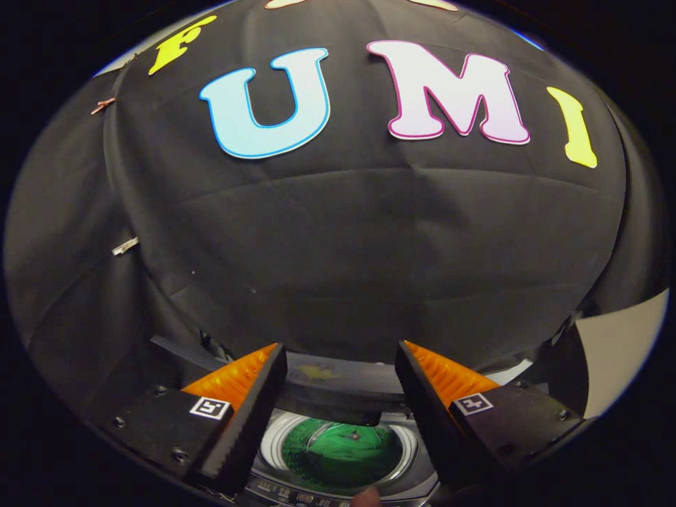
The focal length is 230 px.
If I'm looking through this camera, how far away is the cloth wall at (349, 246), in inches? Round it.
21 inches from the camera.
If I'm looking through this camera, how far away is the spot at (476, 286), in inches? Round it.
21 inches from the camera.
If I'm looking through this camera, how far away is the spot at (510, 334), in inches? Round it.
25 inches from the camera.
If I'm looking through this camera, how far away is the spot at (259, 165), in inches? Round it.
18 inches from the camera.
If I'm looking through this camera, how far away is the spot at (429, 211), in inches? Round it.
18 inches from the camera.
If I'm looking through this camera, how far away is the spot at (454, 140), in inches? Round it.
15 inches from the camera.
